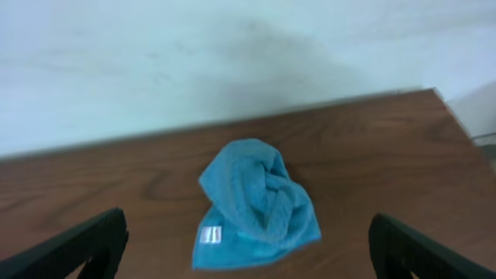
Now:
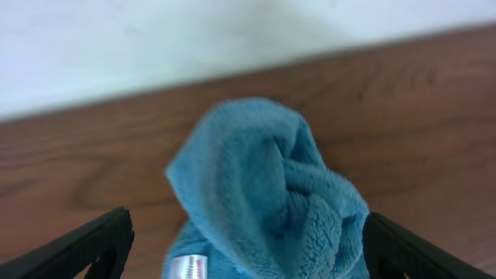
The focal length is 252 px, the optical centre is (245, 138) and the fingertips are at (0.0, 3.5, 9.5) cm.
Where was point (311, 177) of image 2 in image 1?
[279, 182]
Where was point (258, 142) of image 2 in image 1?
[252, 163]
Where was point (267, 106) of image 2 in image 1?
[257, 144]
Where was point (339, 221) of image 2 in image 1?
[293, 206]
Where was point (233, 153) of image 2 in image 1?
[238, 168]
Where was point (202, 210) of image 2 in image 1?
[221, 198]
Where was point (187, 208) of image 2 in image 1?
[212, 199]
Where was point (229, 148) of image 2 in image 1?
[235, 166]
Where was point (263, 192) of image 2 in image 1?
[254, 189]
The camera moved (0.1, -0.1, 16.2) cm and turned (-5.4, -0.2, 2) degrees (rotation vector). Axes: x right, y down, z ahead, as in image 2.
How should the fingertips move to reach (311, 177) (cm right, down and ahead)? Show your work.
Same point in image 1: (279, 182)
Lens distortion: small, but the point shifts too little to triangulate reliably
Estimated depth ≈ 18.0 cm
Right of the camera = (x − centre x) × depth / focal length = (311 − 245) × 18.0 / 252 = 4.7 cm
Down from the camera = (y − centre y) × depth / focal length = (177 − 138) × 18.0 / 252 = 2.8 cm
Offset = (right, down, depth) − fingertips = (4.7, 2.8, 18.0) − (0.0, 3.5, 9.5) = (4.7, -0.7, 8.5) cm
Would the fingertips close on that exact spot? no
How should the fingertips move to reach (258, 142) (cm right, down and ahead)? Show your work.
Same point in image 1: (252, 163)
Lens distortion: small
With the camera's turn undone = (252, 163) rotated by (5.4, 0.2, -2) degrees = (253, 139)
Parallax in x = 253 − 258 = -5 px, too small to triangulate
Estimated depth ≈ 17.7 cm
Right of the camera = (x − centre x) × depth / focal length = (258 − 245) × 17.7 / 252 = 0.9 cm
Down from the camera = (y − centre y) × depth / focal length = (142 − 138) × 17.7 / 252 = 0.3 cm
Offset = (right, down, depth) − fingertips = (0.9, 0.3, 17.7) − (0.0, 3.5, 9.5) = (0.9, -3.2, 8.2) cm
Would the fingertips close on that exact spot? no
